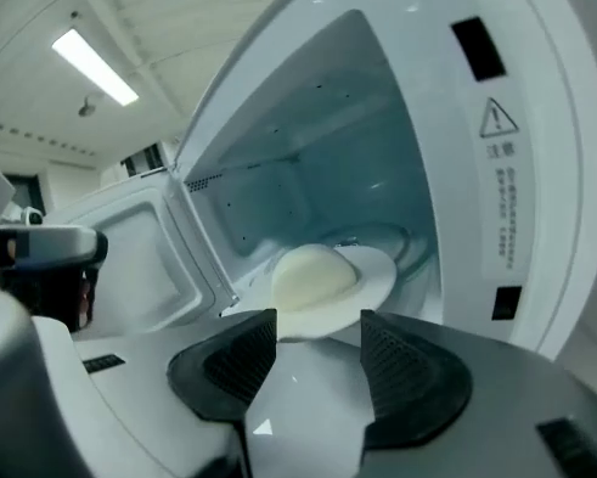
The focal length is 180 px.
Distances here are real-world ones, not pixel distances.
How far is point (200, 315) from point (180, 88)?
3250 mm

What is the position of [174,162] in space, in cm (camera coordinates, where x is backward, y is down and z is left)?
(-22.4, -10.5, 17.9)

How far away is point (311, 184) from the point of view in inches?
14.57

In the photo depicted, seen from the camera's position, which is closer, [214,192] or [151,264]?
[151,264]

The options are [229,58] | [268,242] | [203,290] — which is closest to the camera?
[229,58]

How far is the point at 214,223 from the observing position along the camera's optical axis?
26.7 cm

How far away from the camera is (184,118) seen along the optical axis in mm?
2662

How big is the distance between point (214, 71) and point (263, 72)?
3.133 m

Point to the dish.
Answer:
(321,275)

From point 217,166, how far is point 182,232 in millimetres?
106

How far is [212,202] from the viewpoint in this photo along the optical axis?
0.264 m

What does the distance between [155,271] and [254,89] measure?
0.251m

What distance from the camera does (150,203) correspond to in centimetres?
21.1

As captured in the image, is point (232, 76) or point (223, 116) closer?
point (232, 76)

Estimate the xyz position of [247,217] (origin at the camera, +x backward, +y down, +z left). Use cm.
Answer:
(-30.8, -3.7, 8.8)

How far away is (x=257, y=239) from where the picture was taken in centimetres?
31.9

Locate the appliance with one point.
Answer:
(324, 131)

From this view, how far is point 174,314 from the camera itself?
229 millimetres

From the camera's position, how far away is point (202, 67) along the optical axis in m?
1.724
